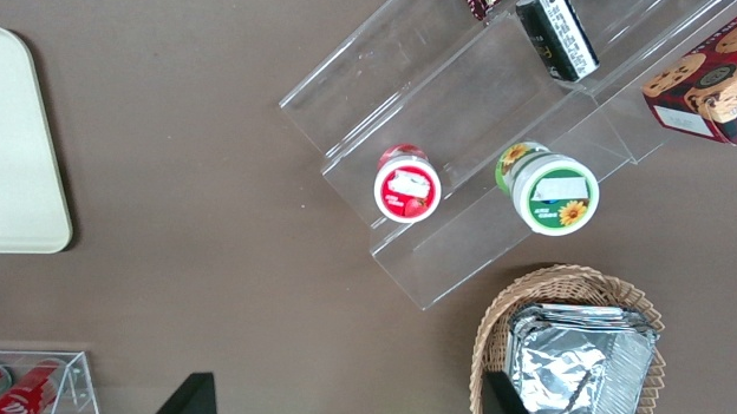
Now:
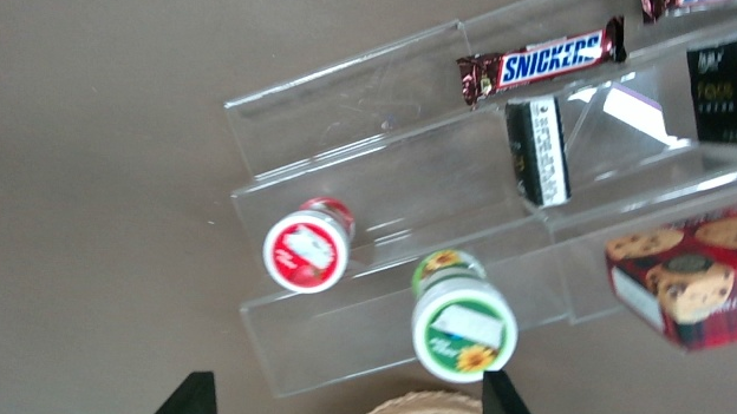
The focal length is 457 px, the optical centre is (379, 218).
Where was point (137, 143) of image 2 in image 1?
[221, 165]
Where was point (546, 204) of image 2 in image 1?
[580, 77]
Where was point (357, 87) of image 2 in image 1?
[379, 45]
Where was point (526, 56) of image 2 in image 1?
out of view
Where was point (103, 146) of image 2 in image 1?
[195, 179]
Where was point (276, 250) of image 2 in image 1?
[385, 197]
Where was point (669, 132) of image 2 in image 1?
out of view
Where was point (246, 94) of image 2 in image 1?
[292, 89]
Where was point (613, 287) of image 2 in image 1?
[660, 120]
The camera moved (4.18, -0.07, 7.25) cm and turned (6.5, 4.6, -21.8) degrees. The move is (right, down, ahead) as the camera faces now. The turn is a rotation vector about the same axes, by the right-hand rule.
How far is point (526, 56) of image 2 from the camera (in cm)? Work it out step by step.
Same point in image 1: out of view, so can't triangulate
Depth by eye ≈ 38.2 cm
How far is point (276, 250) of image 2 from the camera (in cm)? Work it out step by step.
Same point in image 1: (385, 197)
Lens distortion: small
With the camera's turn undone = (385, 197) rotated by (-6.5, -4.6, 21.8) degrees = (347, 245)
Shift in x = 347 − 276 = 71 px
Pixels from centre = 347 − 379 = -32 px
Depth = (focal length × move right − pixels from centre × move ahead) ÷ shift = (457 × 4.18 − (-32) × 7.25) ÷ 71 = (1910.26 − (-232)) ÷ 71 = 2142.26 ÷ 71 = 30.2 cm
